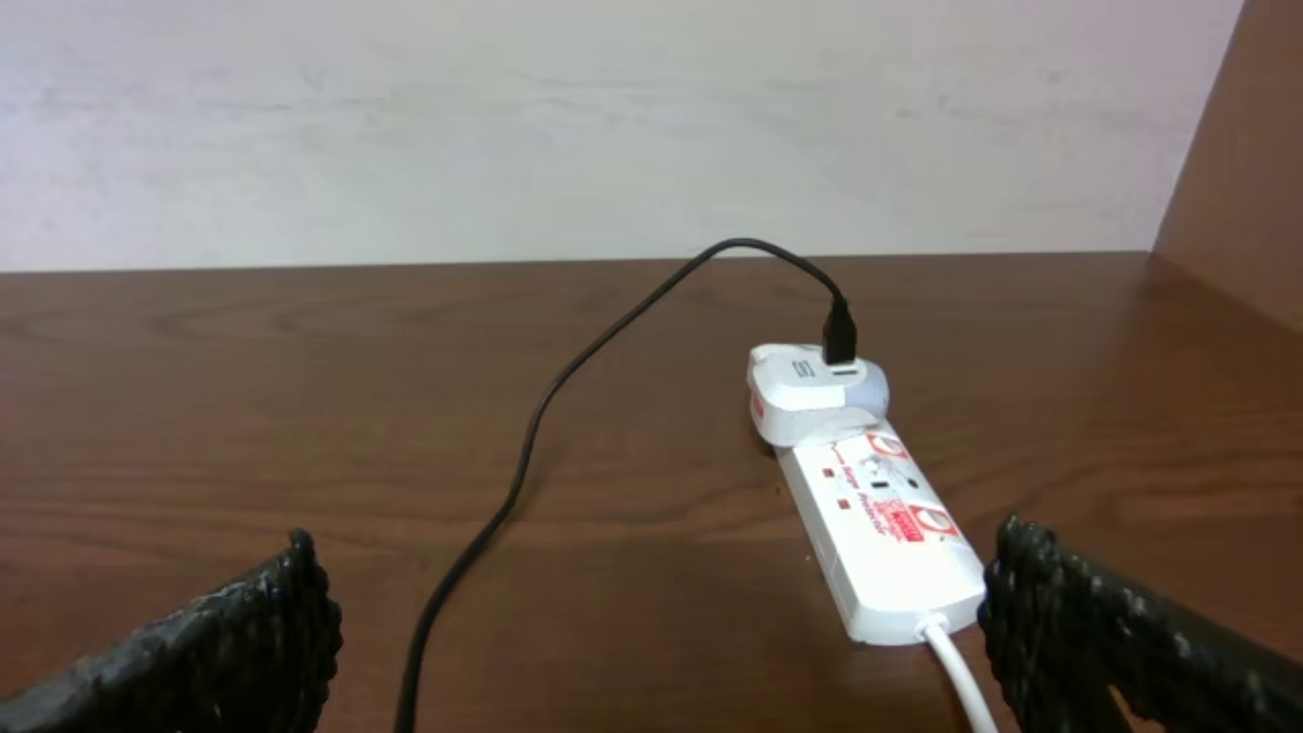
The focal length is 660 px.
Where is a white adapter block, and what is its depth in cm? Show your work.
Pixel: (898, 558)
Endpoints: (818, 559), (943, 509)
Span in the image = sqrt((943 - 818)**2 + (559 - 509)**2) = 135 px
Physical span ~ 6.1 cm
Depth = focal length * physical span / span in the image = 660 * 6.1 / 135 = 29.8 cm
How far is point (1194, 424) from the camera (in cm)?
39.7
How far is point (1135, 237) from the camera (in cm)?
63.9
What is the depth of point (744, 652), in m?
0.267
